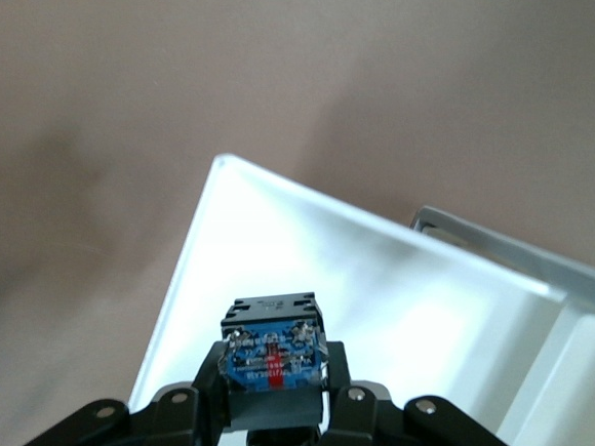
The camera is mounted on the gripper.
<question>Is the spot at (505, 195) in excess of 90 cm from the lens? Reply YES or NO.</question>
<answer>NO</answer>
<question>Say the depth of the spot at (305, 203). Answer in centimeters.</question>
<answer>32 cm</answer>
<question>Say how far the spot at (505, 195) is from the spot at (516, 39). Answer in centimeters.</question>
<answer>14 cm</answer>
<question>How far does the spot at (265, 359) lie from the point of view of this shot (centimeters)?</question>
<answer>13 cm</answer>
<question>Give me the range from the camera to the spot at (469, 16). Answer in centimeters.</question>
<answer>35 cm</answer>
<question>Which is more close to camera, the spot at (225, 410) or the spot at (516, 39)?</question>
<answer>the spot at (225, 410)</answer>
<question>What's the camera's distance to the spot at (262, 441) (centimeters)?</question>
<answer>14 cm</answer>
